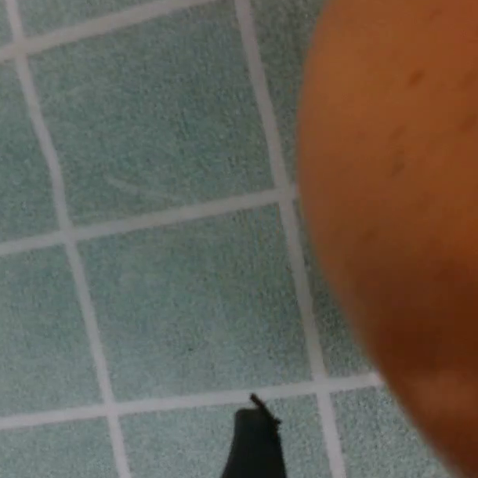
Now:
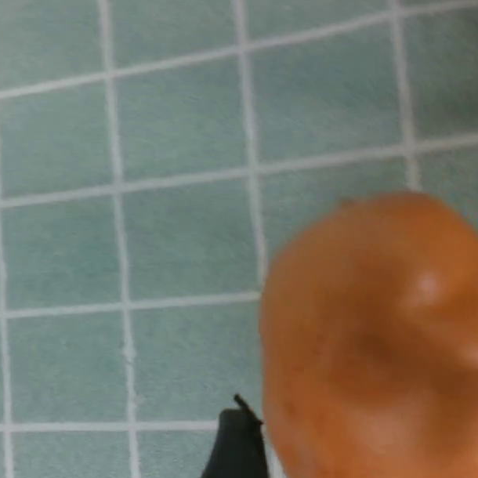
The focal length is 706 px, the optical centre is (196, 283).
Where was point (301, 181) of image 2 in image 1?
[90, 56]
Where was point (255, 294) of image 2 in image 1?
[55, 234]
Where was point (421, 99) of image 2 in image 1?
out of view
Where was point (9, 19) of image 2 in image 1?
out of view
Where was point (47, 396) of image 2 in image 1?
out of view
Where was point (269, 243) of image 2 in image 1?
[61, 157]
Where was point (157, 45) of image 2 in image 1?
out of view
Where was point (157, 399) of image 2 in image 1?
out of view
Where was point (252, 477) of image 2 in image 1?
on the gripper
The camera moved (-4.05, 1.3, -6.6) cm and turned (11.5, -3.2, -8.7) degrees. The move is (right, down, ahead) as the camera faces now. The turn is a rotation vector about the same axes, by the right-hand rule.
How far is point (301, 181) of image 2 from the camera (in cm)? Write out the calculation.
Match in image 1: (90, 56)
Lens distortion: small
Without the rotation = (90, 56) rotated by (-11.5, 3.2, 8.7) degrees = (157, 195)
Shift in x = 157 - 301 = -144 px
Pixels from centre = 157 - 196 = -39 px
Depth = (focal length · move right - pixels from centre · move ahead) / shift = (706 · (-4.05) - (-39) · (-6.6)) / (-144) = (-2859.3 - 257.4) / (-144) = -3116.7 / (-144) = 21.6 cm
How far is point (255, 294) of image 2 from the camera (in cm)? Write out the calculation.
Match in image 1: (55, 234)
Lens distortion: small
Without the rotation = (55, 234) rotated by (-11.5, 3.2, 8.7) degrees = (93, 358)
Shift in x = 93 - 255 = -162 px
Pixels from centre = 93 - 196 = -103 px
Depth = (focal length · move right - pixels from centre · move ahead) / shift = (706 · (-4.05) - (-103) · (-6.6)) / (-162) = (-2859.3 - 679.8) / (-162) = -3539.1 / (-162) = 21.8 cm
